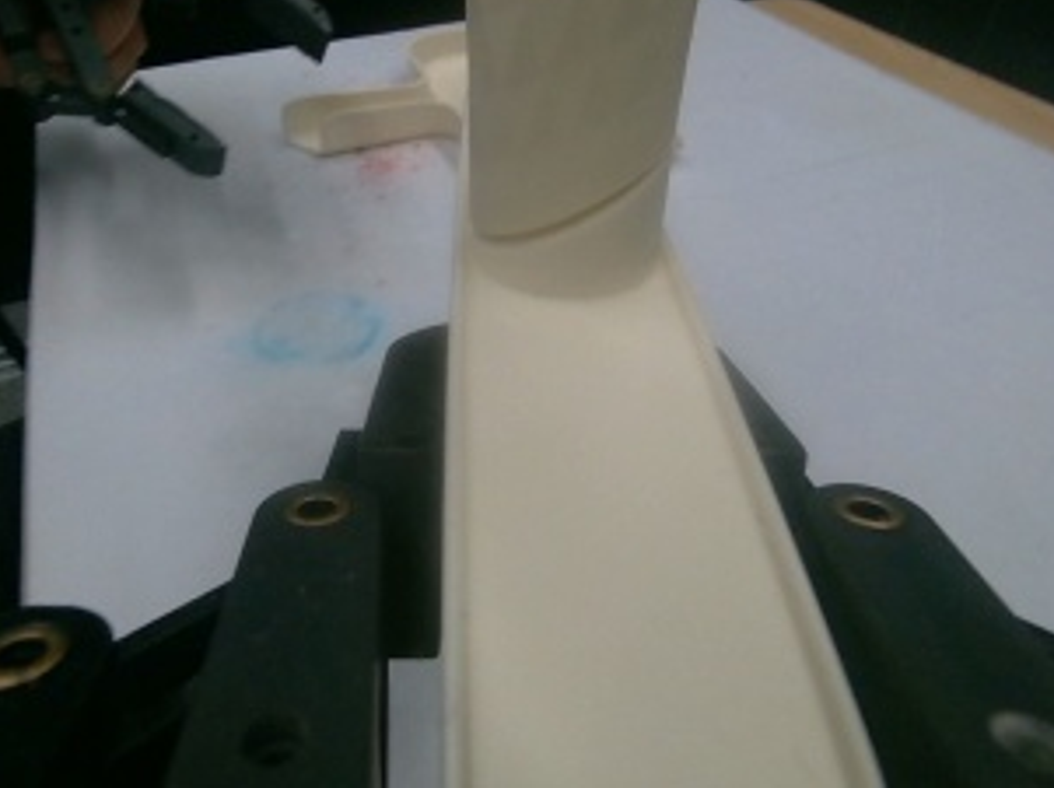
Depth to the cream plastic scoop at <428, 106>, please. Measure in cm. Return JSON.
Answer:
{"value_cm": 39.8}
